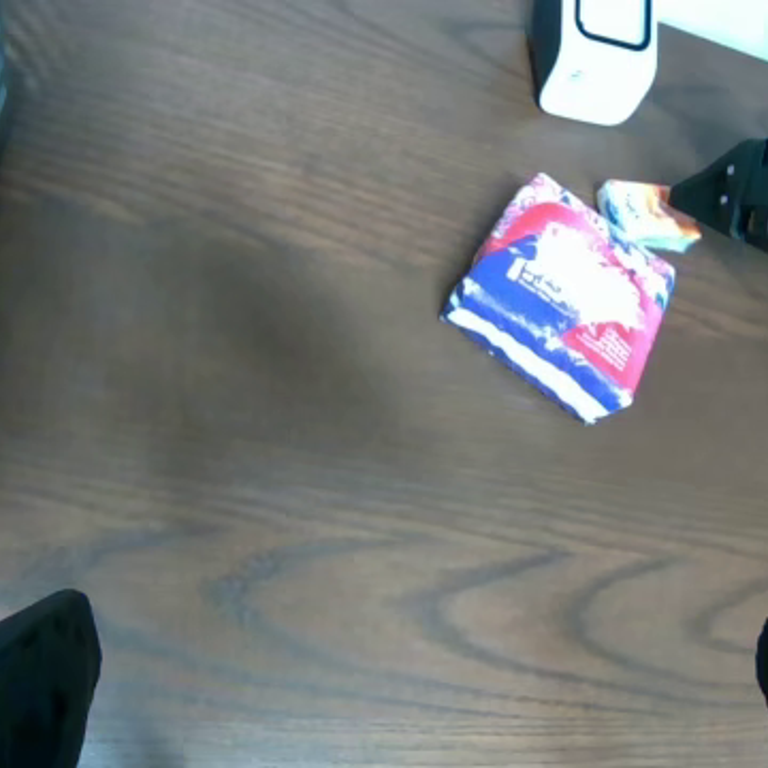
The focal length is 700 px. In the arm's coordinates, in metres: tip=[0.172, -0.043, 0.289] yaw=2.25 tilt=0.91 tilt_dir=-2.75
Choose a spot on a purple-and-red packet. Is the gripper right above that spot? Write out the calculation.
Purple-and-red packet: at (562, 291)
Spot straight below the gripper: (219, 664)
Error right in the picture ≈ 0.181 m
Error up in the picture ≈ 0.226 m
Picture right, in the arm's axes = (cos(yaw), sin(yaw)) = (cos(2.25), sin(2.25)) = (-0.628, 0.778)
Picture up, in the arm's axes = (-sin(yaw), cos(yaw)) = (-0.778, -0.628)
Move = error right × picture right + error up × picture up = 0.181 × (-0.628, 0.778) + 0.226 × (-0.778, -0.628) = (-0.289, -0.001) m
Goal = tip + move = (0.172, -0.043) + (-0.289, -0.001) = (-0.117, -0.044) m
Length of the move = √((-0.289)² + (-0.001)²) = 0.289 m
Lined up (within 0.02 m)? 0.289 ≥ 0.02, so no
